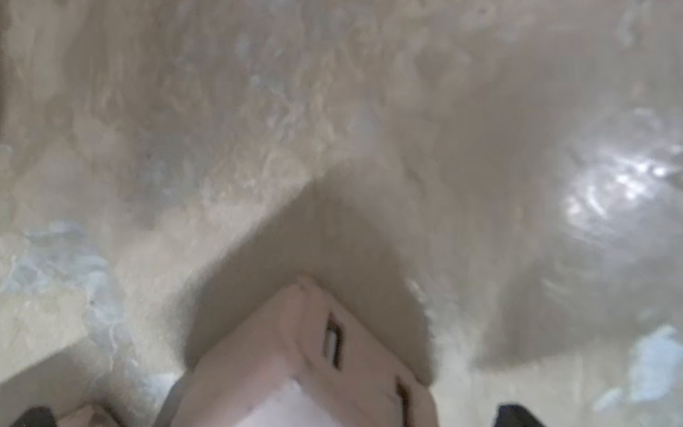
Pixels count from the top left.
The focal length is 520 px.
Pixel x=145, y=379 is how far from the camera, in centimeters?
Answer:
approximately 12.7 centimetres
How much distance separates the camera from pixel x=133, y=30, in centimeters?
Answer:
approximately 9.1 centimetres
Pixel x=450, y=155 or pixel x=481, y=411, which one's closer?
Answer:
pixel x=450, y=155
